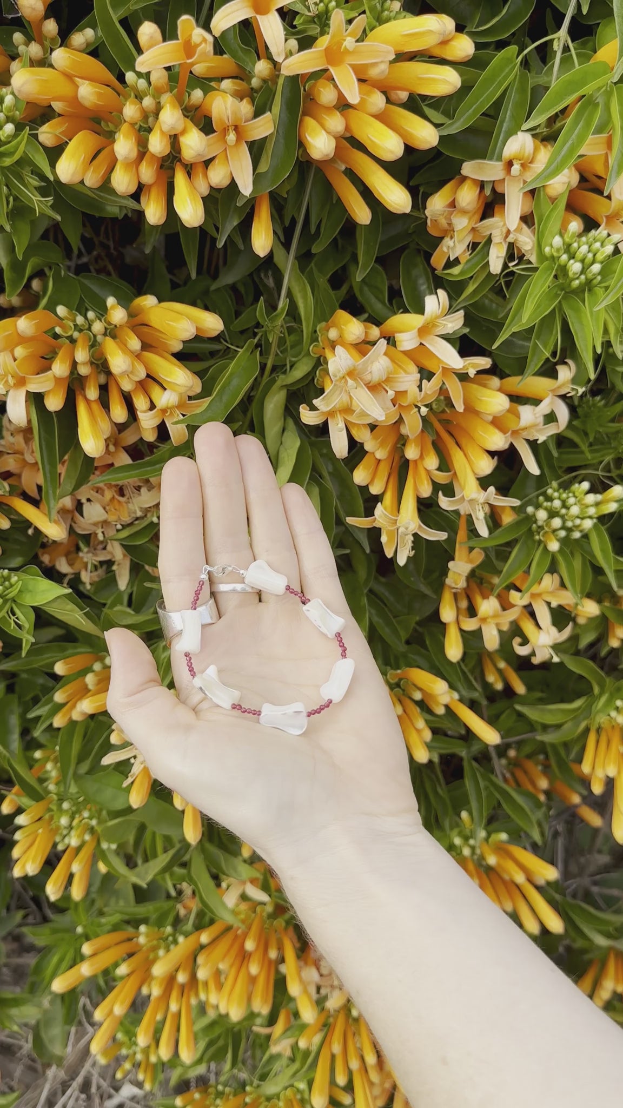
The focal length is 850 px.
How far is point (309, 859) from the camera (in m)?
0.313
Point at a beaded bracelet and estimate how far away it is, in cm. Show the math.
Location: (232, 696)
Endpoints: (196, 589), (329, 705)
Apparent size = sqrt((329 - 196)^2 + (705 - 589)^2) = 176 px
Actual size: about 6.7 cm
Depth = focal length * actual size / apparent size = 850 * 6.7 / 176 = 32.4 cm
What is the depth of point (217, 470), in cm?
30.9
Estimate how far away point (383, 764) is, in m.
0.330
